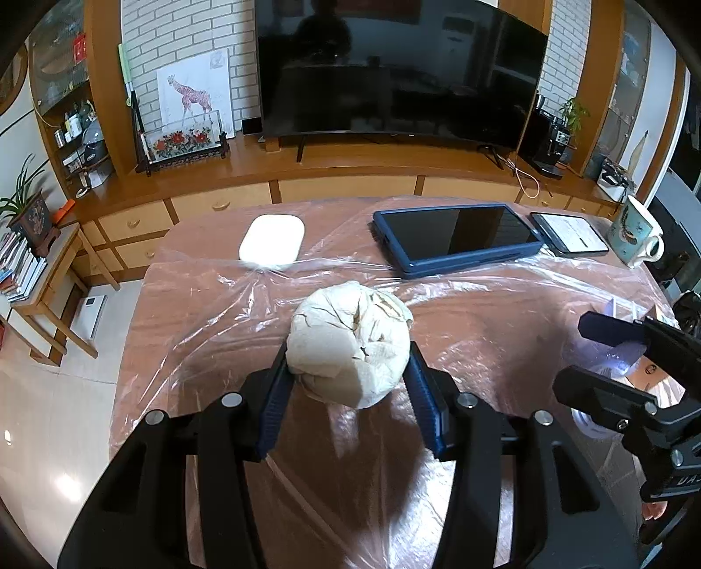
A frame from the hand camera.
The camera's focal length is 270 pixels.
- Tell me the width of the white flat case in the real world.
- Approx. 0.044 m.
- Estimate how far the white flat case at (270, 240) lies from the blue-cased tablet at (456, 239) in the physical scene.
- Approx. 0.142 m.
